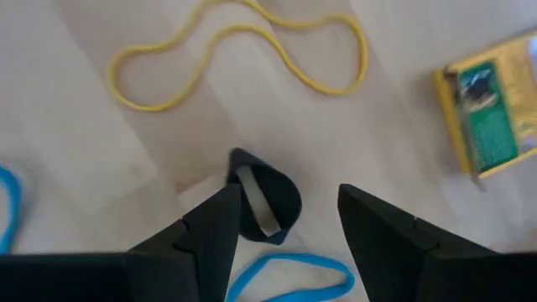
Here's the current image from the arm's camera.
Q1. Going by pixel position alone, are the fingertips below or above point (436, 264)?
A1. Above.

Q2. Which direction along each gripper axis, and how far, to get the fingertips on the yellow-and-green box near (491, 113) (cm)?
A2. Right by 12.3 centimeters, then up by 1.9 centimeters, then forward by 6.2 centimeters.

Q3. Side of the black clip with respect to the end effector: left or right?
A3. Left.

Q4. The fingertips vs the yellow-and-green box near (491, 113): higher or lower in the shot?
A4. Lower.

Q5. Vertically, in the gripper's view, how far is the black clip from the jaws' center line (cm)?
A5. Down by 2.9 centimeters.

